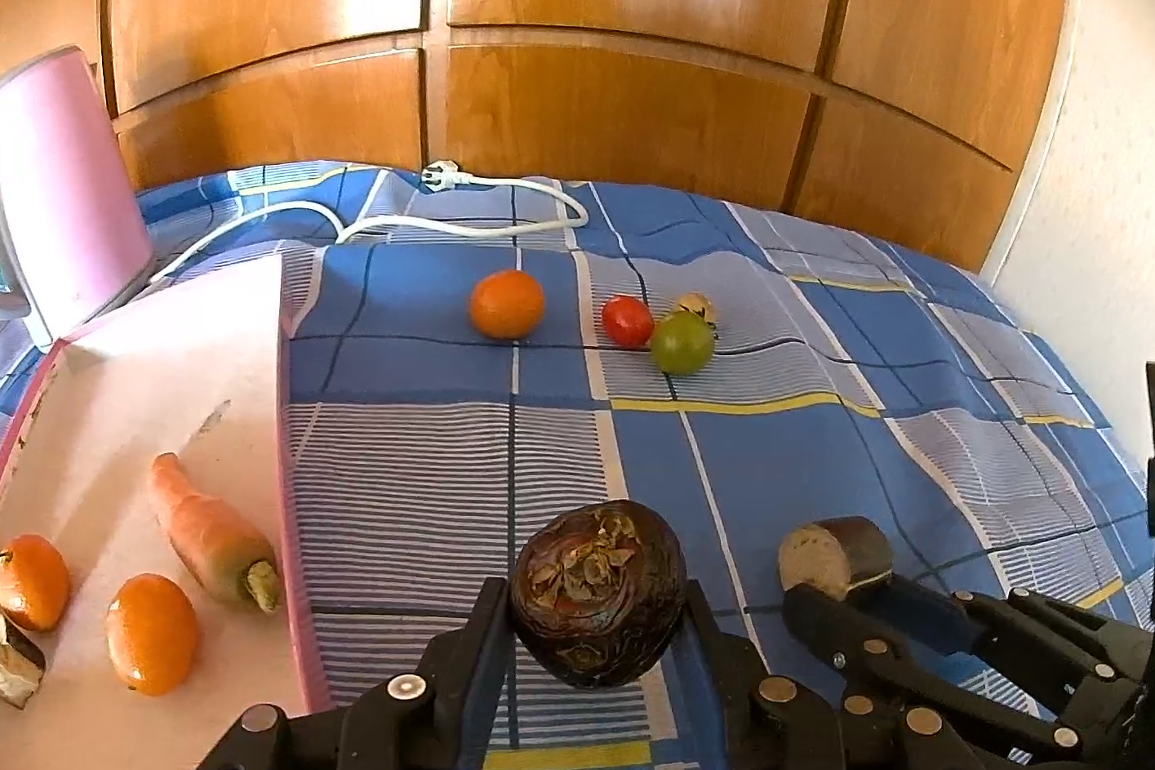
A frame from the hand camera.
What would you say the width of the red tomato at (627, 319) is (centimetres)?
2.7cm.
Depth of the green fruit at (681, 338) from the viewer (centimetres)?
23.8cm.
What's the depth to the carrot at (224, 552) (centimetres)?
12.1cm.
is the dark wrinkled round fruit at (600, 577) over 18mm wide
Yes.
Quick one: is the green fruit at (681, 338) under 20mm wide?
No.
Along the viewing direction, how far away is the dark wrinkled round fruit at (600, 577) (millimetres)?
101mm.
